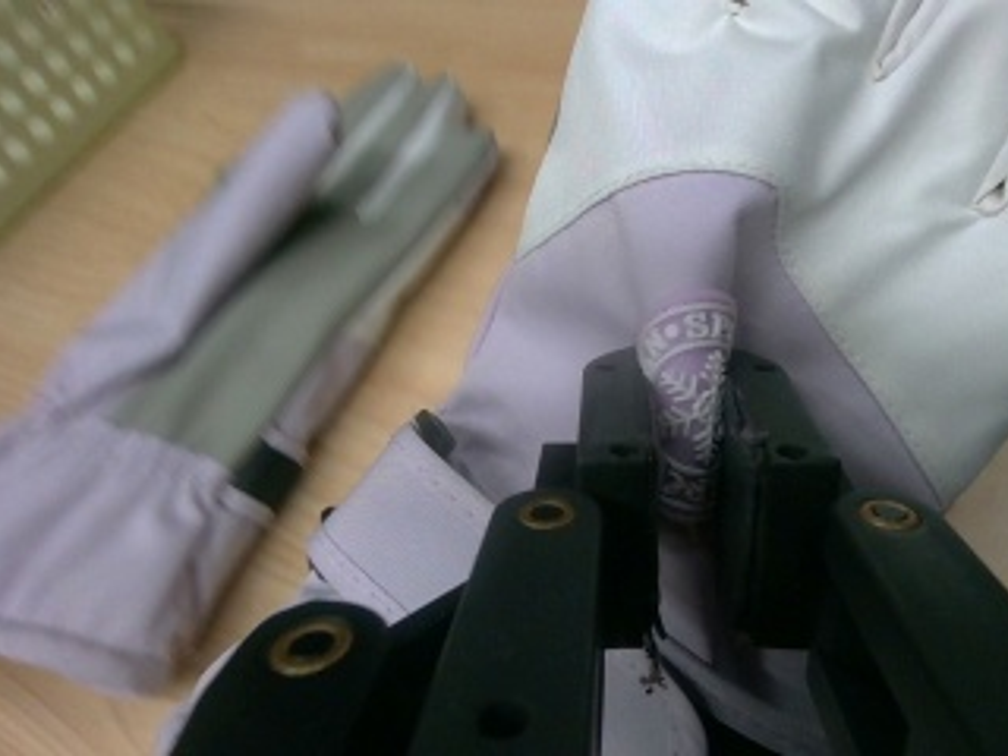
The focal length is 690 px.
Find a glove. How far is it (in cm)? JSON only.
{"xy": [111, 496], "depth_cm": 19.2}
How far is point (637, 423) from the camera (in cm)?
8.3
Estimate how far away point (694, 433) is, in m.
0.093
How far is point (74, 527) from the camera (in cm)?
18.7
